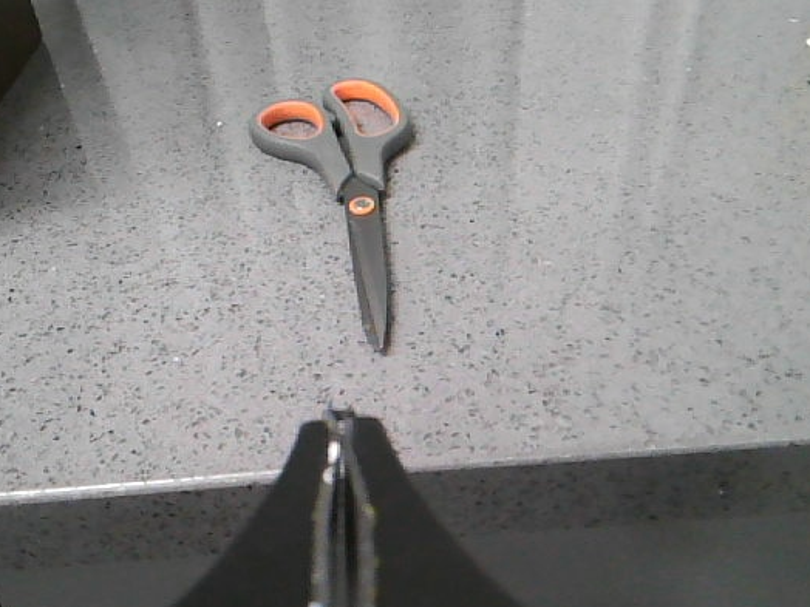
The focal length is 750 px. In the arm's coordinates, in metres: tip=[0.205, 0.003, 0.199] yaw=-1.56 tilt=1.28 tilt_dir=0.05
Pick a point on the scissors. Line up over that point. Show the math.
Scissors: at (334, 141)
Spot straight below the gripper: below the image
Error right in the image ≈ -0.010 m
Error up in the image ≈ 0.253 m
Image right, in the arm's axes = (cos(yaw), sin(yaw)) = (cos(-1.56), sin(-1.56)) = (0.011, -1.000)
Image up, in the arm's axes = (-sin(yaw), cos(yaw)) = (1.000, 0.011)
Move = error right · image right + error up · image up = -0.010 · (0.011, -1.000) + 0.253 · (1.000, 0.011) = (0.253, 0.013) m
Goal = tip + move = (0.205, 0.003) + (0.253, 0.013) = (0.458, 0.016) m
Length of the move = √(0.253² + 0.013²) = 0.253 m
Lined up to begin with (within 0.02 m)? 0.253 ≥ 0.02, so no
